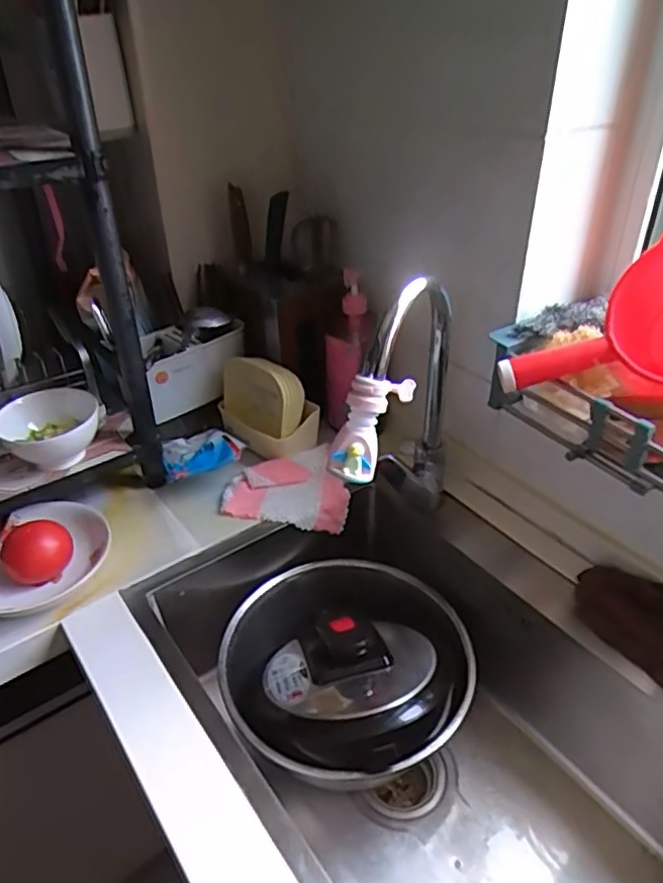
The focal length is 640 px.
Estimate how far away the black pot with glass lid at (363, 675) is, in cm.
81.2
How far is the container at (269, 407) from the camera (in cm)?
96.5
